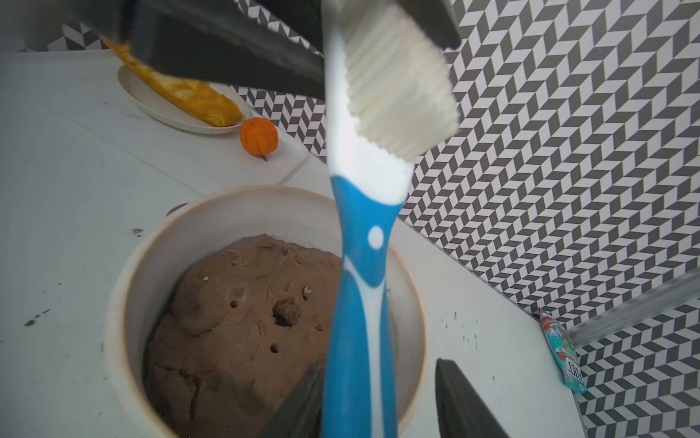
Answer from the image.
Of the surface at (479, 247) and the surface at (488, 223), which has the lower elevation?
It's the surface at (479, 247).

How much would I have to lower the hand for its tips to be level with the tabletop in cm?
I'd estimate 23.3 cm.

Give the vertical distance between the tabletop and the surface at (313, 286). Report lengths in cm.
It's 11.9 cm up.

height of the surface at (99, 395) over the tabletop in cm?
It's 0.0 cm up.

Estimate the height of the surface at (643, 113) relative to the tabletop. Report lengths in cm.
Its height is 41.3 cm.

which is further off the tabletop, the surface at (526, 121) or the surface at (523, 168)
It's the surface at (526, 121).

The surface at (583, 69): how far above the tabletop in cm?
It's 40.6 cm up.

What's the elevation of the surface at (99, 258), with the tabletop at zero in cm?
Its height is 0.0 cm.

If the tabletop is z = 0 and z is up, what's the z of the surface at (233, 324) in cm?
Its height is 11.6 cm.

